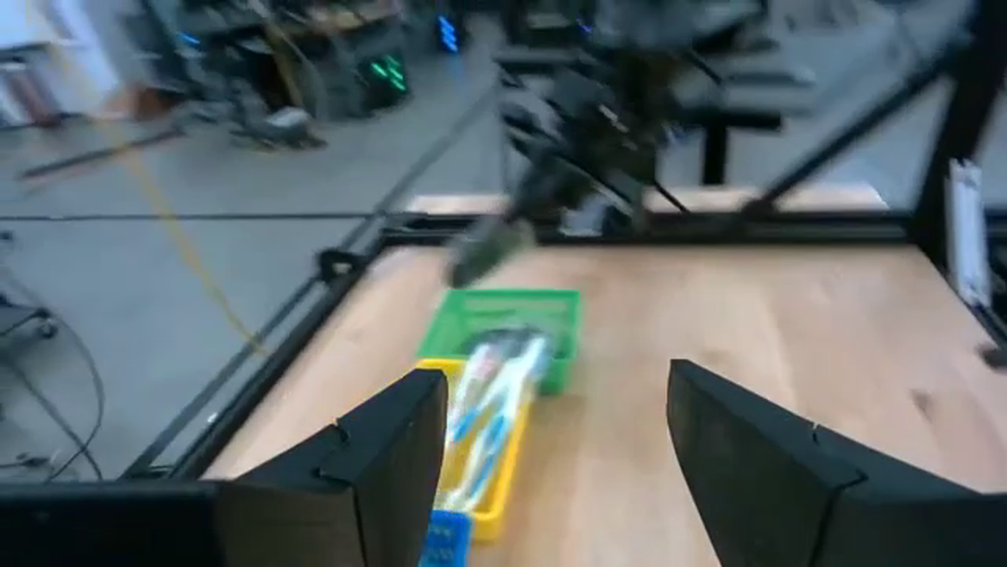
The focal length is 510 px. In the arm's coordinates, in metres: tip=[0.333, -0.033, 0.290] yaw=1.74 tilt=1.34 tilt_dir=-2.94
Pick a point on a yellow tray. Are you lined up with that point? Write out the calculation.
Yellow tray: at (488, 517)
Going straight down, the gripper lands: below the picture
Offset right in the picture ≈ -0.055 m
Offset up in the picture ≈ 0.126 m
Picture right, in the arm's axes = (cos(yaw), sin(yaw)) = (cos(1.74), sin(1.74)) = (-0.168, 0.986)
Picture up, in the arm's axes = (-sin(yaw), cos(yaw)) = (-0.986, -0.168)
Move = offset right × picture right + offset up × picture up = -0.055 × (-0.168, 0.986) + 0.126 × (-0.986, -0.168) = (-0.115, -0.075) m
New position = tip + move = (0.333, -0.033) + (-0.115, -0.075) = (0.218, -0.108) m
Distance to move = √((-0.115)² + (-0.075)²) = 0.137 m
Lined up (within 0.02 m)? 0.137 ≥ 0.02, so no
